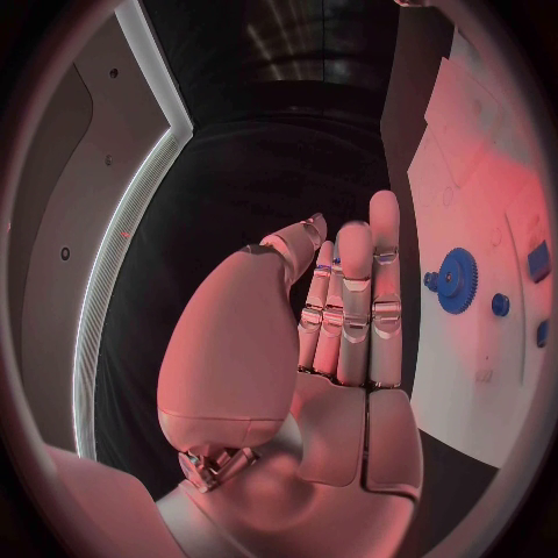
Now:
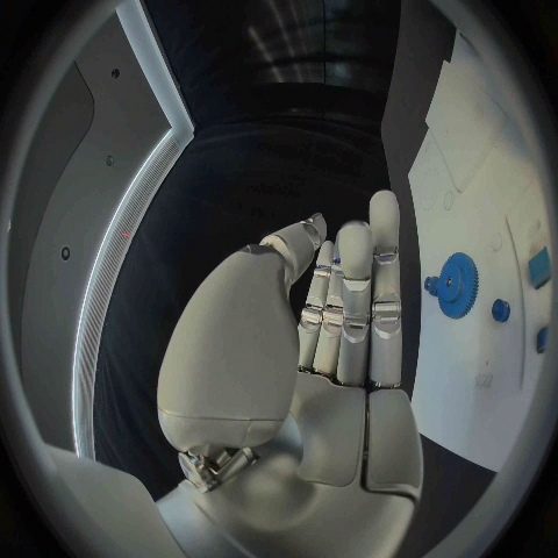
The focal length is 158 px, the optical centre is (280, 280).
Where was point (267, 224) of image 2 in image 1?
[267, 223]
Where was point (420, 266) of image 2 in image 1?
[419, 262]
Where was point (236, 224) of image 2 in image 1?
[236, 223]
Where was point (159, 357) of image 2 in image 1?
[160, 356]
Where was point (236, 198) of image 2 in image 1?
[235, 196]
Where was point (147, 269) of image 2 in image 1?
[146, 268]
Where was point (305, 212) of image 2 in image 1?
[304, 210]
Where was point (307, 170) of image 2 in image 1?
[306, 167]
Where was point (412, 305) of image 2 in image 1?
[411, 300]
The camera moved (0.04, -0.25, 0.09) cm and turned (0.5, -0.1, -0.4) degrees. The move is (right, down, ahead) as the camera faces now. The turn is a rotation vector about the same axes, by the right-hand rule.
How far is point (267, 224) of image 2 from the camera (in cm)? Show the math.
In image 1: (267, 223)
Lens distortion: too large to triangulate
Estimated depth ~ 71.0 cm
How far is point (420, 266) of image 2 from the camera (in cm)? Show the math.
In image 1: (419, 262)
Lens distortion: too large to triangulate
Estimated depth ~ 20.2 cm
